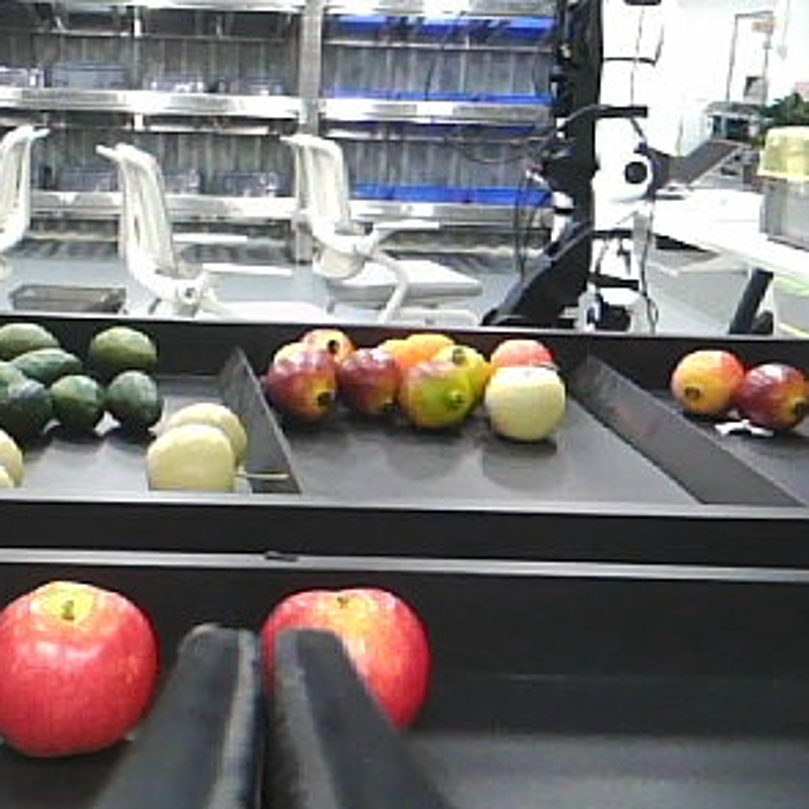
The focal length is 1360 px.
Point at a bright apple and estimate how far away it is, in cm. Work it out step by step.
Location: (69, 651)
Opposite edges: (67, 582), (67, 755)
Span in pixels = 755 - 582 = 173 px
Real span ≈ 9.3 cm
Distance = focal length × real span / span in pixels = 1360 × 9.3 / 173 = 73.1 cm
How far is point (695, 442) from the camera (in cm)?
127.9
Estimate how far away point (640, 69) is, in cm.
226.2
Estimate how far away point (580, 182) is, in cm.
237.1
